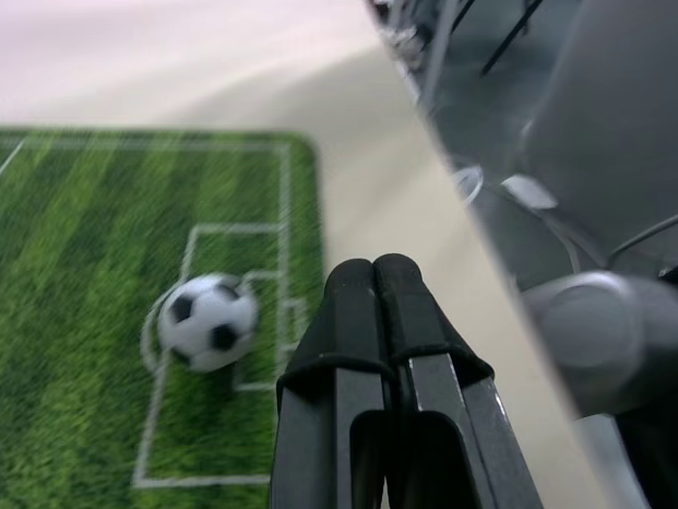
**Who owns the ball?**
The photo can't show who owns the ball.

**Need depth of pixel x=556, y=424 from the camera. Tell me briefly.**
Estimated at 10.3 centimeters.

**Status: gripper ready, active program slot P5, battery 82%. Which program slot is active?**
The active program slot is P5.

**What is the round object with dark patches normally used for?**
Playing soccer

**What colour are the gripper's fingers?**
Black and dark grey

